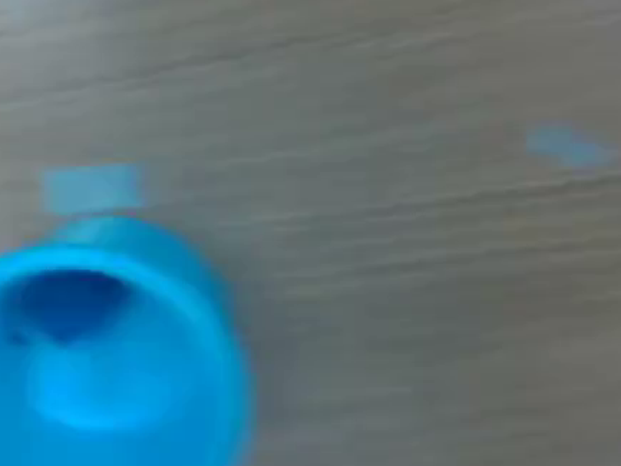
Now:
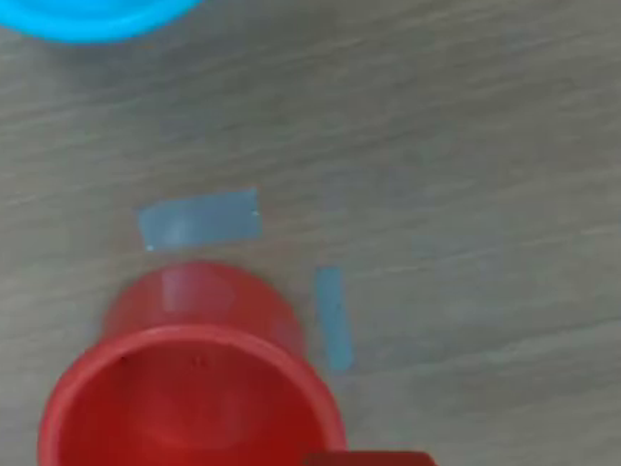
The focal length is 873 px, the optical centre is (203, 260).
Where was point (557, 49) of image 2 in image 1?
out of view
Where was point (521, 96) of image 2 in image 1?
out of view
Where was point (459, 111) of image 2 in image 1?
out of view
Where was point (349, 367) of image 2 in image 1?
out of view
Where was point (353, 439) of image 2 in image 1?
out of view
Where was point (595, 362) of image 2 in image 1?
out of view
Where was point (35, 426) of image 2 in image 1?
out of view
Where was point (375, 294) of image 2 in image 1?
out of view
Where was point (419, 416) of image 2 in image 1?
out of view
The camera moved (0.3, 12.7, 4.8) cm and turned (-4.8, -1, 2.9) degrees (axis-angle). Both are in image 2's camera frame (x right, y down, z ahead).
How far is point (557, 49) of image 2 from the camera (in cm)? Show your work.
In image 1: out of view, so can't triangulate
Depth: about 29.3 cm
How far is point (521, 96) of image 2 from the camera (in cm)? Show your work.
In image 1: out of view, so can't triangulate
Depth: about 29.9 cm
